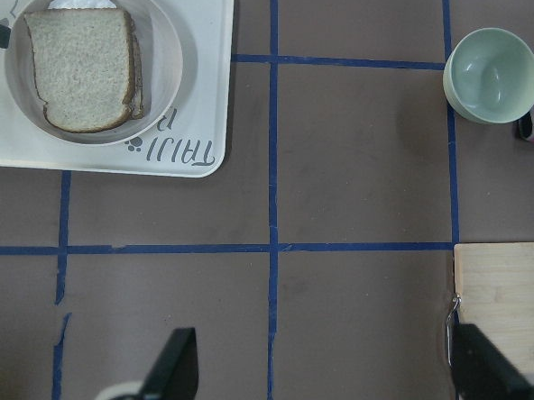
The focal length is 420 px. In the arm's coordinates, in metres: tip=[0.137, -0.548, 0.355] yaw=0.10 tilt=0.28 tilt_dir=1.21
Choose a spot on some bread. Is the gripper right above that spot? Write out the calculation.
Bread: pixel (87, 62)
Spot straight below the gripper: (265, 272)
Gap right in the picture ~ -0.197 m
Gap up in the picture ~ 0.238 m
Picture right, in the arm's axes = (cos(yaw), sin(yaw)) = (cos(0.10), sin(0.10)) = (0.995, 0.100)
Picture up, in the arm's axes = (-sin(yaw), cos(yaw)) = (-0.100, 0.995)
Move = gap right * picture right + gap up * picture up = -0.197 * (0.995, 0.100) + 0.238 * (-0.100, 0.995) = (-0.220, 0.217) m
New position = tip + move = (0.137, -0.548) + (-0.220, 0.217) = (-0.083, -0.331) m
Distance to move = sqrt((-0.220)**2 + 0.217**2) = 0.309 m
Lined up (within 0.02 m)? 0.309 >= 0.02, so no
